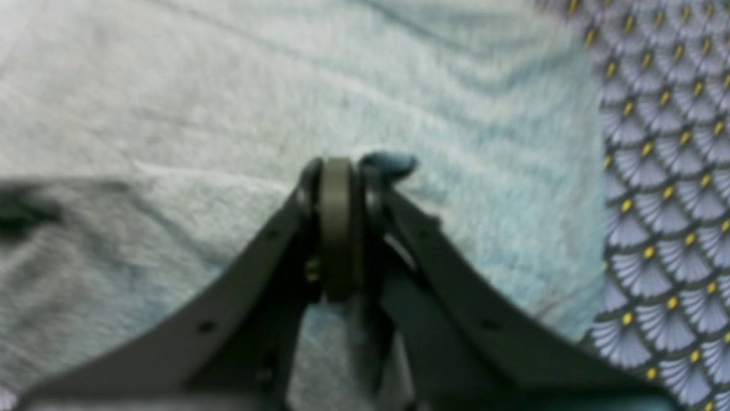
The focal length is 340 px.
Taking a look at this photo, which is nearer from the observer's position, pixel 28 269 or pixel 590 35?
pixel 28 269

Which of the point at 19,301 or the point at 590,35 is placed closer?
the point at 19,301

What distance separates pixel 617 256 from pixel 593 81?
103 mm

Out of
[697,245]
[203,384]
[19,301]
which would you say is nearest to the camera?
[203,384]

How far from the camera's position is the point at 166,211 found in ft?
0.546

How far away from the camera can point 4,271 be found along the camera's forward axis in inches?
6.43

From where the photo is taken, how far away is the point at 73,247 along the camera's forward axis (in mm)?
168

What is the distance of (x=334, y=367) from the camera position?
15.4 cm

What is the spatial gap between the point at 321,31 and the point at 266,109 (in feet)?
0.208

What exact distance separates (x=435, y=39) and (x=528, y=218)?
12.3cm

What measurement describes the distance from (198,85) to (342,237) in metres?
0.163

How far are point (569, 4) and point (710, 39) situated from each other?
0.101 metres

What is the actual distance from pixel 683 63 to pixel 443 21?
162 millimetres

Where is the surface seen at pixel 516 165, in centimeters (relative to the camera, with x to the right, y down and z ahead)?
(8.5, -2.2, 19.8)

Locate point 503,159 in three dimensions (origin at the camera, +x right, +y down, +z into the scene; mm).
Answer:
(78, -26, 199)

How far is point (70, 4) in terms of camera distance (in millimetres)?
208

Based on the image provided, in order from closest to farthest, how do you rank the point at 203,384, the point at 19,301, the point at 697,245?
the point at 203,384 → the point at 19,301 → the point at 697,245

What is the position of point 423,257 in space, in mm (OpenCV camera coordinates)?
(13, 12, 76)

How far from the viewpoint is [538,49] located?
0.214 m

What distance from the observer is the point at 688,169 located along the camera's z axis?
21.1cm

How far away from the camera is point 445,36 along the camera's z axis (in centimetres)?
21.9

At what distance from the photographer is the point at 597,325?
18.4cm

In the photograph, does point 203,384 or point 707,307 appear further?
point 707,307
